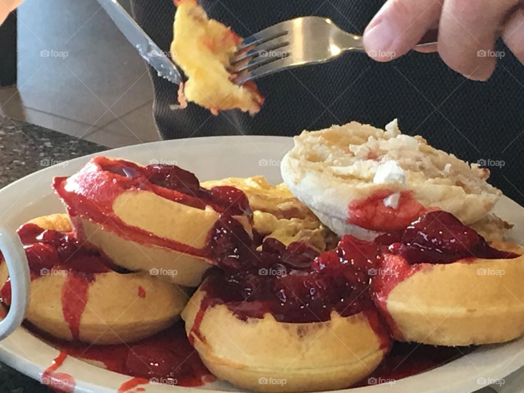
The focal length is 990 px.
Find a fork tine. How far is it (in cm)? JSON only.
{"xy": [256, 62], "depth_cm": 52.3}
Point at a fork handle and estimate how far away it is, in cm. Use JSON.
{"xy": [358, 43], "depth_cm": 51.1}
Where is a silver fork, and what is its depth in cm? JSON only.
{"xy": [293, 47], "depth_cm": 51.7}
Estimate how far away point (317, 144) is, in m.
0.525
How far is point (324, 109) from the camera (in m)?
0.694
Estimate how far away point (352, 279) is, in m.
0.442
